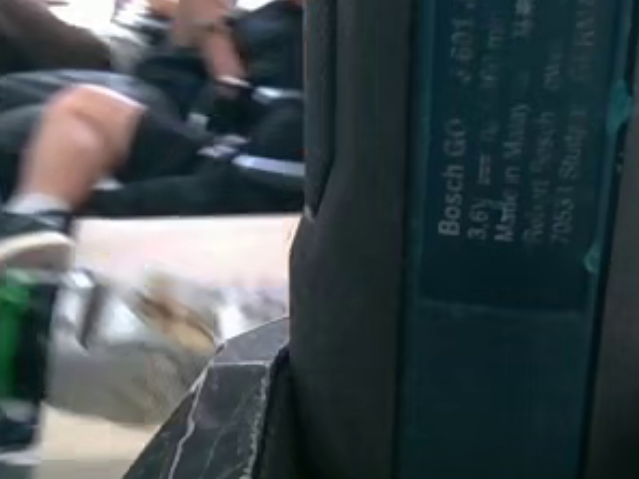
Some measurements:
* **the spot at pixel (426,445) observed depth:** 3 inches
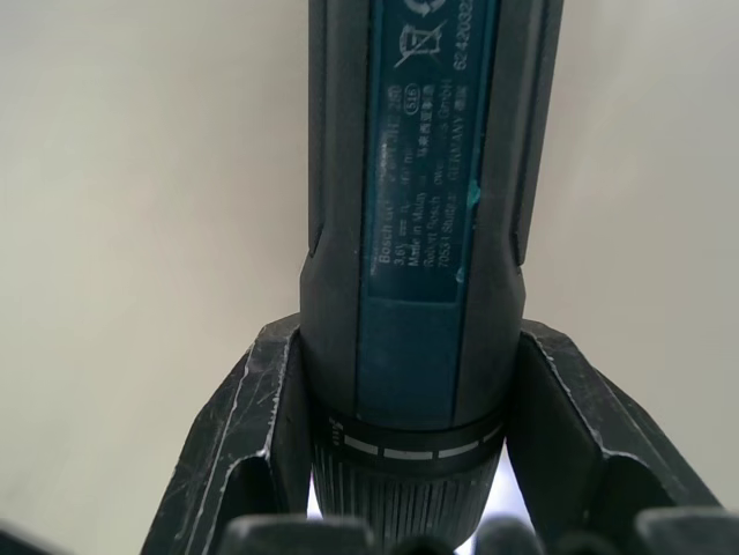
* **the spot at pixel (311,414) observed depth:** 3 inches
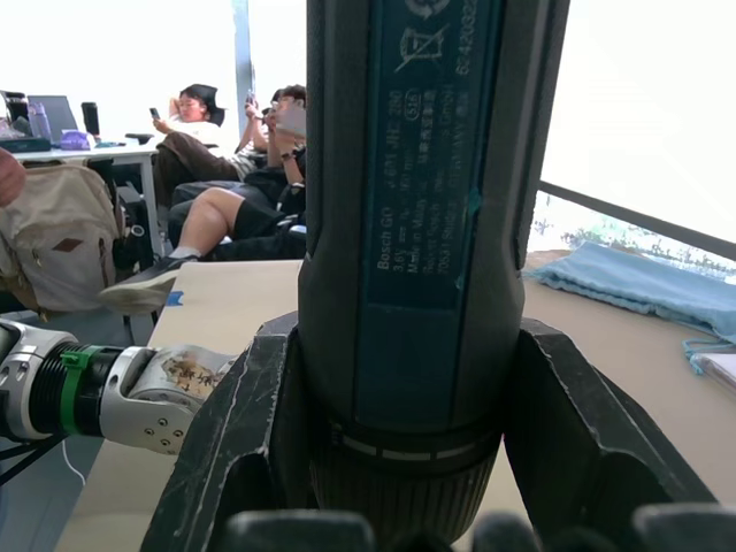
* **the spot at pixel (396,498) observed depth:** 3 inches
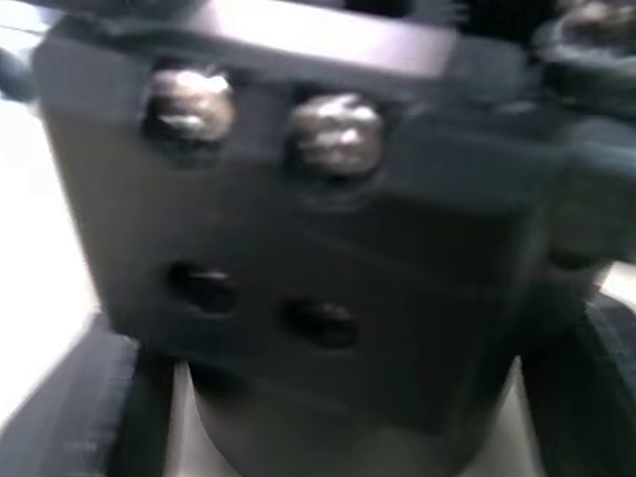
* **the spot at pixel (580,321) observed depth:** 3 inches
